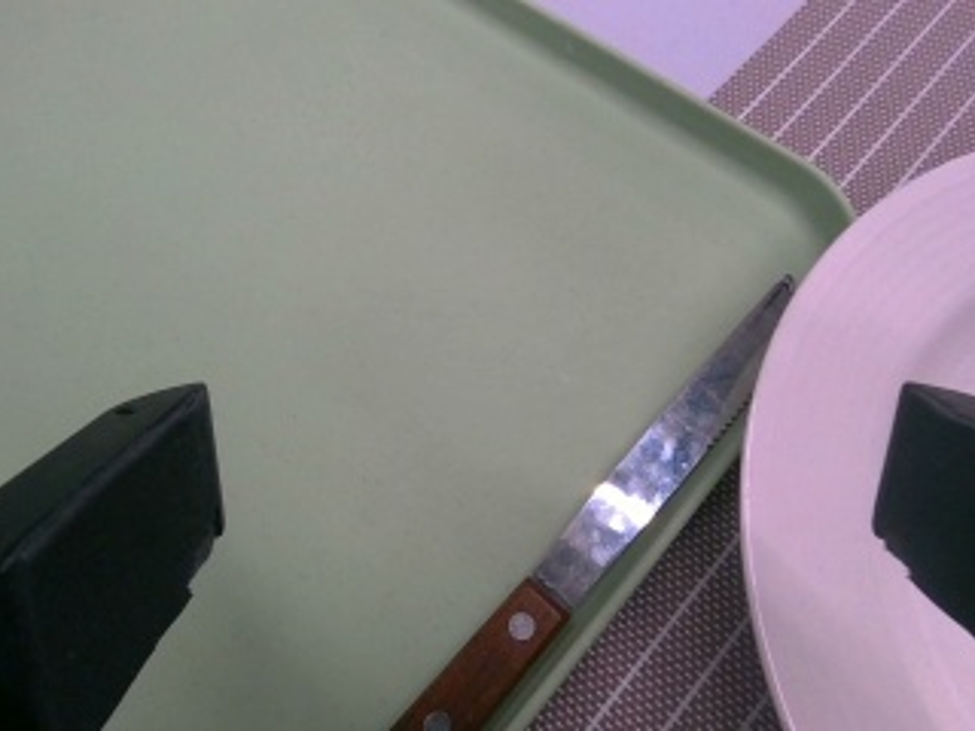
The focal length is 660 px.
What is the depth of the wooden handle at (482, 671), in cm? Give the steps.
Physical size ≈ 1.3 cm
Endpoints: (461, 652), (507, 693)
Apparent size = √((507 − 461)² + (693 − 652)²) = 62 px
Distance from the camera = focal length × physical size ÷ apparent size = 660 × 1.3 ÷ 62 = 13.8 cm
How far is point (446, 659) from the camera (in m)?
0.158
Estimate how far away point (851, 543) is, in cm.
13.6
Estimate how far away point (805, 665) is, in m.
0.126
